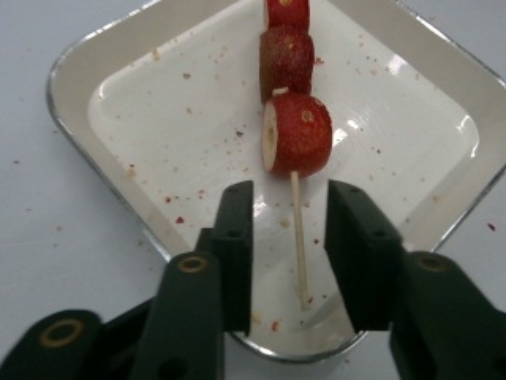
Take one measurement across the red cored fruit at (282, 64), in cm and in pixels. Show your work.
Real size: about 2.1 cm
Endpoints: (260, 64), (312, 64)
Apparent size = 312 - 260 = 52 px
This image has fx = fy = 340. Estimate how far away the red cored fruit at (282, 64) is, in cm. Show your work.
Distance = focal length * real size / apparent size = 340 * 2.1 / 52 = 13.7 cm
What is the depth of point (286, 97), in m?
0.103
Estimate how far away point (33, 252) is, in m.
0.123
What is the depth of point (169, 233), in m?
0.123
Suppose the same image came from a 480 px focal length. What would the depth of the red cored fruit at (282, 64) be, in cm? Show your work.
Distance = focal length * real size / apparent size = 480 * 2.1 / 52 = 19.4 cm
